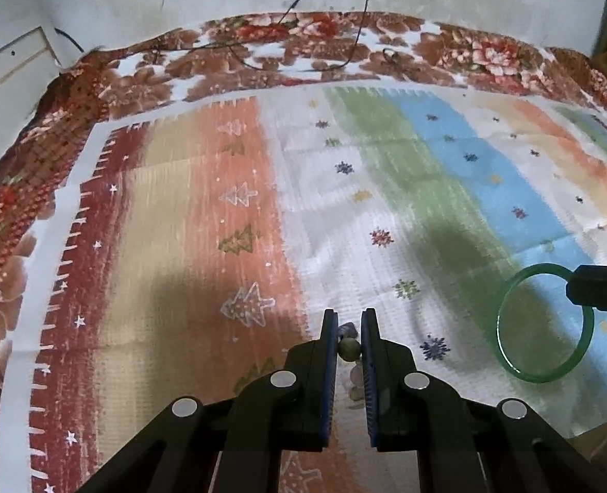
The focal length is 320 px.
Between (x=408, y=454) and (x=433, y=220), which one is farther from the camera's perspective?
(x=433, y=220)

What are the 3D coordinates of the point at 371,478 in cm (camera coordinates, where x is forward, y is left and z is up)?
(15.7, -3.7, -14.7)

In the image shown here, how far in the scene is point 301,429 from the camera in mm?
63

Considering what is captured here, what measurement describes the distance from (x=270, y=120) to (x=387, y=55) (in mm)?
432

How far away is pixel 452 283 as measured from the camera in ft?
0.856

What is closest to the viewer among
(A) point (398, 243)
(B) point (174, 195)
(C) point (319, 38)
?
(A) point (398, 243)

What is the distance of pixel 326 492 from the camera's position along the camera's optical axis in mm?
152

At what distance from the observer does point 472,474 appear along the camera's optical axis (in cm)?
3.9

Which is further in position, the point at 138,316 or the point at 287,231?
the point at 287,231

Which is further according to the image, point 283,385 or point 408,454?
point 408,454

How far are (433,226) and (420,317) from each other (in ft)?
0.362

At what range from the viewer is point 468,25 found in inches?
30.26

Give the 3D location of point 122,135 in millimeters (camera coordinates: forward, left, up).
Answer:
(446, 310, 181)

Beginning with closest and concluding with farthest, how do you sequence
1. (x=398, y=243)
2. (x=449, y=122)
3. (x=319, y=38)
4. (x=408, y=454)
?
(x=408, y=454) → (x=398, y=243) → (x=449, y=122) → (x=319, y=38)

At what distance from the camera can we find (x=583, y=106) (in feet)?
2.103

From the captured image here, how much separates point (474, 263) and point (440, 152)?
7.66 inches

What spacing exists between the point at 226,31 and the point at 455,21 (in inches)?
28.74

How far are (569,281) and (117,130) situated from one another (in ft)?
2.038

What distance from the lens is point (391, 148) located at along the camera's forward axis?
40.0 cm

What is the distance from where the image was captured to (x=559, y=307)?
0.231m

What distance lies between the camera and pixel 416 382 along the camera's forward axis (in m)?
0.070

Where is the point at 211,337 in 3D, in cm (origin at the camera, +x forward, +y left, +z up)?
(23.2, 7.3, -6.9)

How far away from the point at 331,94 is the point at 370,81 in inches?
4.48
